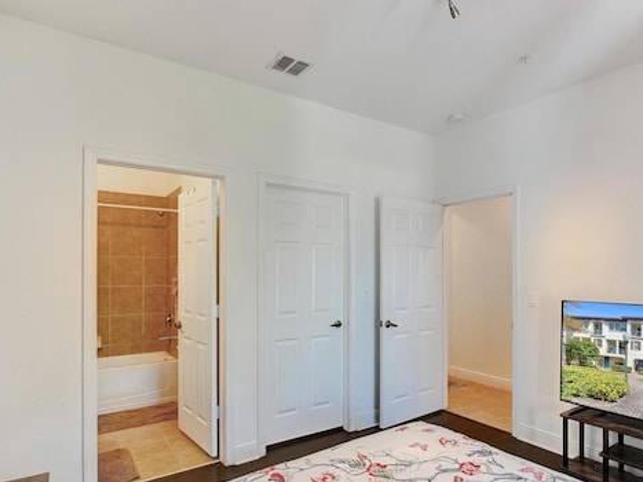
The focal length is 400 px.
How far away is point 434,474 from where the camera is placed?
1421 mm

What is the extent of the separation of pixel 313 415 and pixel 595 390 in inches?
84.1

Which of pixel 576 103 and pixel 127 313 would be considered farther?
pixel 127 313

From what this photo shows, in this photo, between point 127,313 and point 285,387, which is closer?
point 285,387

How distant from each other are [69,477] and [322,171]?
2.67 m

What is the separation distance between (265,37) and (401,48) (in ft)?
2.91

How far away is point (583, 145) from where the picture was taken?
289 centimetres

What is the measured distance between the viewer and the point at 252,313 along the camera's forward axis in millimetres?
3110

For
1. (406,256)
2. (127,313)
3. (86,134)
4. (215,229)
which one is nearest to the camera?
(86,134)

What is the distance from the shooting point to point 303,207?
345 centimetres

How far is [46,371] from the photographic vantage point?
245 cm

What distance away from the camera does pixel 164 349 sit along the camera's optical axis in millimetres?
4903

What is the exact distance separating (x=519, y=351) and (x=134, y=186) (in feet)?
14.7

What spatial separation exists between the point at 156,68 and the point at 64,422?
2.27m

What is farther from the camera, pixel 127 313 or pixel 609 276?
pixel 127 313

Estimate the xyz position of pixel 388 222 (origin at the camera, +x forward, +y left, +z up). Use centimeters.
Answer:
(367, -63, 17)

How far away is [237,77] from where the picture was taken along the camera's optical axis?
10.2 feet

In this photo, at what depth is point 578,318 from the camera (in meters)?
2.59

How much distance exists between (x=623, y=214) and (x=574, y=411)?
4.65 feet

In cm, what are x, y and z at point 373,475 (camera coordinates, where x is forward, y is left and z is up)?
(144, -20, -86)

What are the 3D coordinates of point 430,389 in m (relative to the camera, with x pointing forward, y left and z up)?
(3.84, -1.08, -1.46)

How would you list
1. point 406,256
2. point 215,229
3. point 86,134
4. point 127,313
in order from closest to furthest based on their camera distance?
point 86,134 → point 215,229 → point 406,256 → point 127,313

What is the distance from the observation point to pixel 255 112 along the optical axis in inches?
127
